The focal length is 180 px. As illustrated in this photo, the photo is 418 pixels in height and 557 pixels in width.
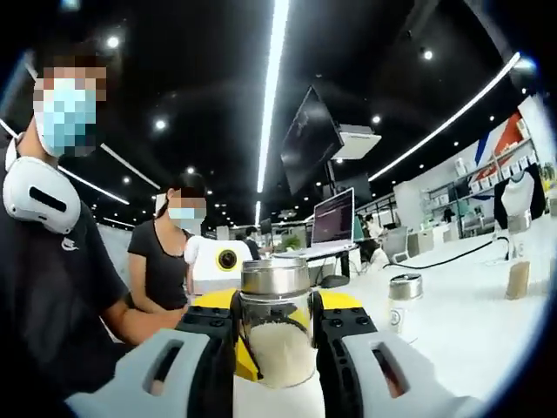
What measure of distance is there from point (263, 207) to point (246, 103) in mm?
4348

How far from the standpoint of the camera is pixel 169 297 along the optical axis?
61.5 centimetres

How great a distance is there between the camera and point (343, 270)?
0.828 meters

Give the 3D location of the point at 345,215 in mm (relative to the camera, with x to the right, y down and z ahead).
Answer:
(297, 30, 759)

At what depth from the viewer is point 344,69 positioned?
1897 mm

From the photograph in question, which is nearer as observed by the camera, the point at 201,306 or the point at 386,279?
the point at 201,306

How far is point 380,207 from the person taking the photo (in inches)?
216.94

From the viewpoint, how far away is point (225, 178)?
4922 mm

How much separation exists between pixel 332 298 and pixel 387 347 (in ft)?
0.162

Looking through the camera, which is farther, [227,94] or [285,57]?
[227,94]

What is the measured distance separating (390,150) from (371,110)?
174.2cm

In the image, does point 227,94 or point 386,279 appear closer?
point 386,279

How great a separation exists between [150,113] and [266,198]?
4546 mm

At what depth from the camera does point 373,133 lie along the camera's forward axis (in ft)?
8.982

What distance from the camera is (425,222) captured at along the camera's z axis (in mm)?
2954

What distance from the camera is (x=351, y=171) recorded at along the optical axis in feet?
15.564

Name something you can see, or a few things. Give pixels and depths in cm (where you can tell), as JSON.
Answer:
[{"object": "seasoning bottle", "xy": [277, 325], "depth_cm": 8.6}, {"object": "white tabletop", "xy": [453, 322]}, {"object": "laptop", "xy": [330, 225], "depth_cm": 86.1}]

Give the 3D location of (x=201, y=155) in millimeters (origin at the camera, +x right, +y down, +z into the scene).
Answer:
(-1680, -1192, 3781)
